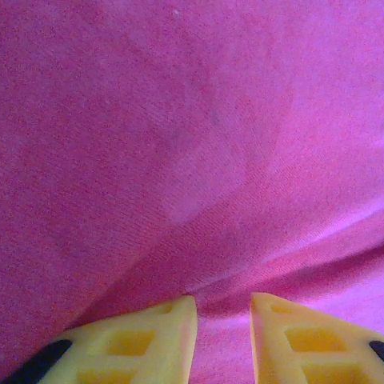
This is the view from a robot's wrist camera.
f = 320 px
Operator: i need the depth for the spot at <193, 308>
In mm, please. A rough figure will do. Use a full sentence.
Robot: The range from the camera to the spot at <193, 308> is 88mm.
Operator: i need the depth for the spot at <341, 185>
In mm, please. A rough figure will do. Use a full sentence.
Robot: The range from the camera to the spot at <341, 185> is 112mm.
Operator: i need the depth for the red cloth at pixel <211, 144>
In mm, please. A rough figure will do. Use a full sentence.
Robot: The range from the camera to the red cloth at pixel <211, 144> is 79mm.
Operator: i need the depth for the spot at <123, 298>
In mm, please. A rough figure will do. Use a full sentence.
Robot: The range from the camera to the spot at <123, 298> is 79mm.
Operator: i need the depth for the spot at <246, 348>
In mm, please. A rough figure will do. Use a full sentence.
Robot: The range from the camera to the spot at <246, 348> is 112mm.
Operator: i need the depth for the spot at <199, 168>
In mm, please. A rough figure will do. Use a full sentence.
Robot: The range from the camera to the spot at <199, 168> is 78mm.
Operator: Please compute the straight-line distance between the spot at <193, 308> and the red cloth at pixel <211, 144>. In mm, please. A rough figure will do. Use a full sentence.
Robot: Between the spot at <193, 308> and the red cloth at pixel <211, 144>, the distance is 46mm.
